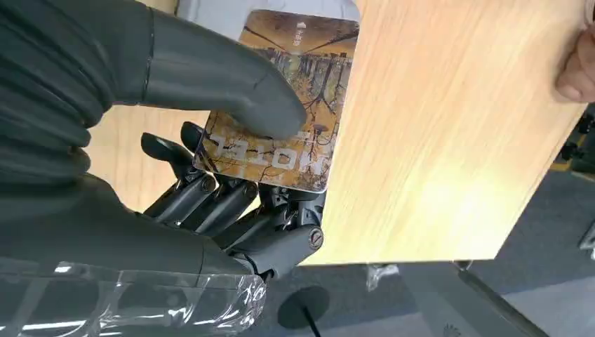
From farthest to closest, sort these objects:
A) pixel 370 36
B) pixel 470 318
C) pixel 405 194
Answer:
pixel 470 318
pixel 405 194
pixel 370 36

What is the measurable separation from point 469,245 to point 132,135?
483 millimetres

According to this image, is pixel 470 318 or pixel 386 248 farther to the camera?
pixel 470 318

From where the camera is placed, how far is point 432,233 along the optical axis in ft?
1.386

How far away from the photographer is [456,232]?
444mm

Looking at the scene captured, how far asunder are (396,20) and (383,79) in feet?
0.168

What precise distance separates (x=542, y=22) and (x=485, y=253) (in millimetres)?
345

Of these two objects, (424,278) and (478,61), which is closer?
(478,61)

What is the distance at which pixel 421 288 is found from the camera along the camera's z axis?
1.345 meters

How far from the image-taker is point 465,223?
44.3 cm

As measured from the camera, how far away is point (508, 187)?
0.446 meters

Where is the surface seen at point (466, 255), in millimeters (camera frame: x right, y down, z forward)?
(267, 135, 479)

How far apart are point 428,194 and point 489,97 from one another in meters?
0.135

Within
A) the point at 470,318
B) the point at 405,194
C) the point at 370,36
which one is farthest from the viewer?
the point at 470,318

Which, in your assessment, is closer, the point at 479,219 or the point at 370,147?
the point at 370,147

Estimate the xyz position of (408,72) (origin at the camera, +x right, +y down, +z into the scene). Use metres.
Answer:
(0.108, -0.096, 0.297)

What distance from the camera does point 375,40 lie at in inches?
10.59

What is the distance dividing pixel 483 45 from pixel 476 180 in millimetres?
178

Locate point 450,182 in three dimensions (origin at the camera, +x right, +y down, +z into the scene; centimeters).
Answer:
(19.8, 1.5, 39.3)

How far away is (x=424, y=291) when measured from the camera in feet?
4.363

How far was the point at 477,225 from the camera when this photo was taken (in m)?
0.457

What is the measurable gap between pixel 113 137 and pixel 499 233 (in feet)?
1.802

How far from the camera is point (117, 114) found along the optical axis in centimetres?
21.9
